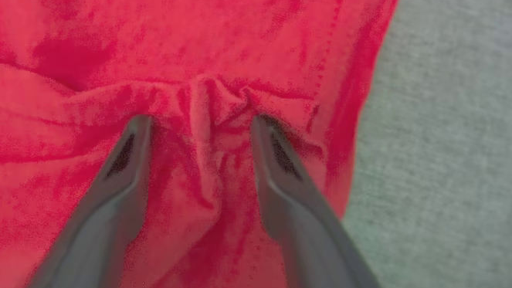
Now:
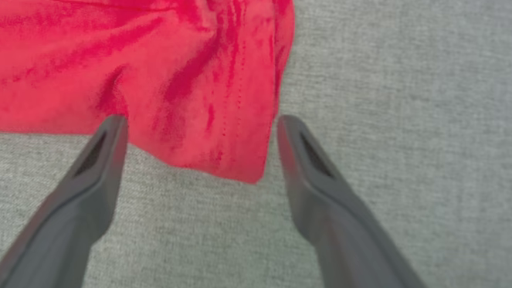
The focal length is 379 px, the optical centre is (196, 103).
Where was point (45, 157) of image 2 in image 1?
out of view
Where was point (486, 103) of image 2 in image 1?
out of view
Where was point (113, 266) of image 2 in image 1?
out of view
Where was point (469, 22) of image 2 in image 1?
out of view
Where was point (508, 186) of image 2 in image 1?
out of view
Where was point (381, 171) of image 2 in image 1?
out of view
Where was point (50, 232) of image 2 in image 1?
on the gripper
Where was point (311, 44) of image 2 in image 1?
[367, 221]
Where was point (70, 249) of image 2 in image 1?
on the gripper
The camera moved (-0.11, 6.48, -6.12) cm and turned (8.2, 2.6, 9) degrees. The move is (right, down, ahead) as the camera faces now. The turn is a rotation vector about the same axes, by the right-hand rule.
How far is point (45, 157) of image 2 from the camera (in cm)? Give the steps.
Match in image 1: out of view, so can't triangulate
Depth: about 15.9 cm
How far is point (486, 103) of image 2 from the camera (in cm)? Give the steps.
Match in image 1: out of view, so can't triangulate
Depth: about 15.5 cm
